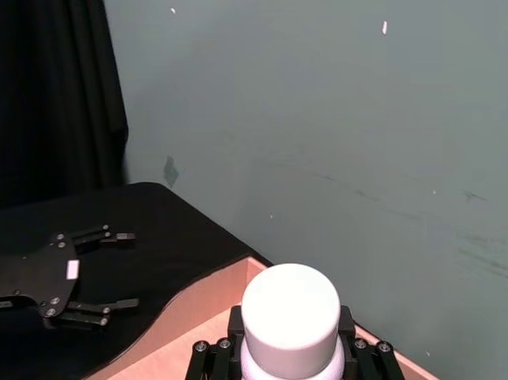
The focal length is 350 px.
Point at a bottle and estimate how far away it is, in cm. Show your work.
Pixel: (290, 303)
Opposite edges: (244, 328), (336, 327)
Size in the image = sqrt((336 - 244)**2 + (328 - 327)**2) = 92 px
Real size ~ 3.1 cm
Distance from the camera = focal length * real size / size in the image = 350 * 3.1 / 92 = 11.8 cm
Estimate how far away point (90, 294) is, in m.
0.481
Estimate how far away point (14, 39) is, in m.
0.763
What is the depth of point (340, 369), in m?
0.129
